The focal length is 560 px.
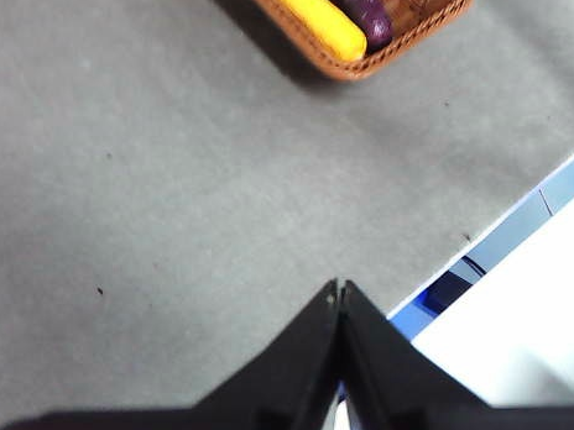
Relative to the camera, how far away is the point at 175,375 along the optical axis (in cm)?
41.9

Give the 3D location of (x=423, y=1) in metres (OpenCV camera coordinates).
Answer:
(0.149, -0.234, 0.595)

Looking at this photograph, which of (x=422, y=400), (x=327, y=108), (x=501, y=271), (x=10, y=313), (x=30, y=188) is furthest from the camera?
(x=327, y=108)

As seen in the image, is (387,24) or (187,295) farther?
(387,24)

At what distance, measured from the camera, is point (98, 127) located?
504 mm

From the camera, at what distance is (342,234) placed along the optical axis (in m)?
0.495

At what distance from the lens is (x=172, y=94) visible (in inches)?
21.02

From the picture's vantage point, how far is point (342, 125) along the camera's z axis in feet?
1.812

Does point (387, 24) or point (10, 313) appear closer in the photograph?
point (10, 313)

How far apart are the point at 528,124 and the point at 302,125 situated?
258mm

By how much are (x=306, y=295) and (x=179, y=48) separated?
11.00 inches

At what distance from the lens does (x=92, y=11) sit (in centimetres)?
56.4

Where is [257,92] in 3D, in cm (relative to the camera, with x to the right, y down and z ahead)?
(-2.9, -12.2, 55.3)

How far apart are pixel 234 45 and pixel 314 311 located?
0.507 m

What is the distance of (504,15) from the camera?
67.7 centimetres

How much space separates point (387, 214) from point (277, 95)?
162 mm

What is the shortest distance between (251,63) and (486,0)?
1.091 feet

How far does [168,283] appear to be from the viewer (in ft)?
1.472

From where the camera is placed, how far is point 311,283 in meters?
0.469

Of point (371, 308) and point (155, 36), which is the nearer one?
point (371, 308)

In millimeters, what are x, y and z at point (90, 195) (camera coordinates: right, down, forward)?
(-157, -16, 473)

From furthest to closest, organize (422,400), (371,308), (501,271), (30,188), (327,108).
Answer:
(327,108) > (501,271) > (30,188) > (371,308) > (422,400)

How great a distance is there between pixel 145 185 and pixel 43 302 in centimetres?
11.8
